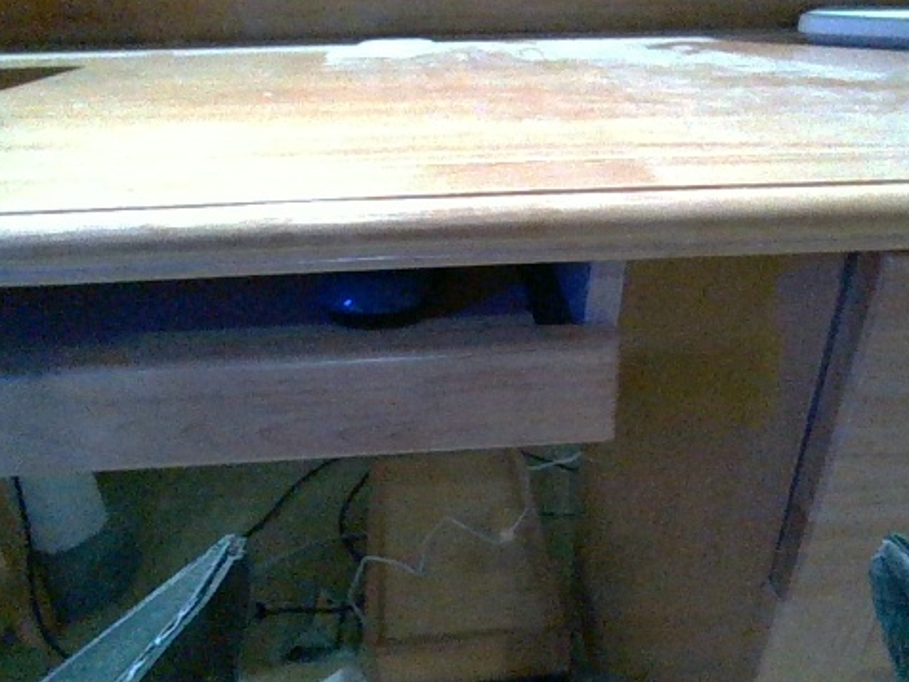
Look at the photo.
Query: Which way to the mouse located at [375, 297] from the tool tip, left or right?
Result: left
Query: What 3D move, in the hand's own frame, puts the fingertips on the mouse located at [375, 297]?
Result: Left by 54 mm, down by 44 mm, forward by 195 mm.
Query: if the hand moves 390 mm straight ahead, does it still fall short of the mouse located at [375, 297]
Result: No.
